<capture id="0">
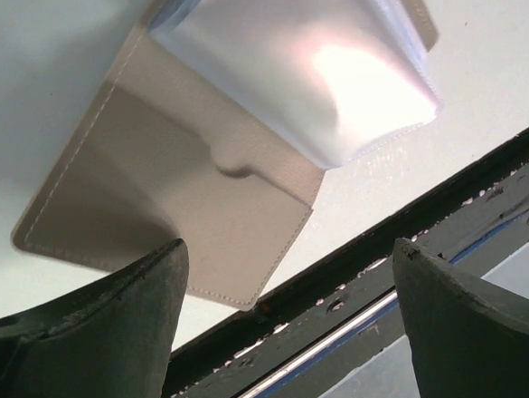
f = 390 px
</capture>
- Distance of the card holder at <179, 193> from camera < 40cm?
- yep
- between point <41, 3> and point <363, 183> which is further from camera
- point <363, 183>
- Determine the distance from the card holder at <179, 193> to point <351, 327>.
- 19.4cm
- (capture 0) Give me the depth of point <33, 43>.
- 11.6cm
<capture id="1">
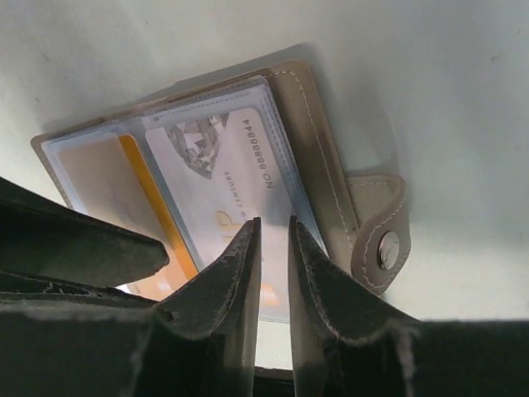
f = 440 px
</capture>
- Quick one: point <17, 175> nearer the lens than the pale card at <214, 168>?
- nope
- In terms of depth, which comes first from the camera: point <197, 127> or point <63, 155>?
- point <197, 127>
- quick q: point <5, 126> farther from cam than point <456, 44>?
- yep
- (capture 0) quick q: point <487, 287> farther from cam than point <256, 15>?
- nope
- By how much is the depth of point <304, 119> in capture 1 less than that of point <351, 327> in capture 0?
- 15.4cm
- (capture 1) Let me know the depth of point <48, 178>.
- 24.6cm
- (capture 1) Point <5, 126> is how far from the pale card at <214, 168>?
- 15.1cm
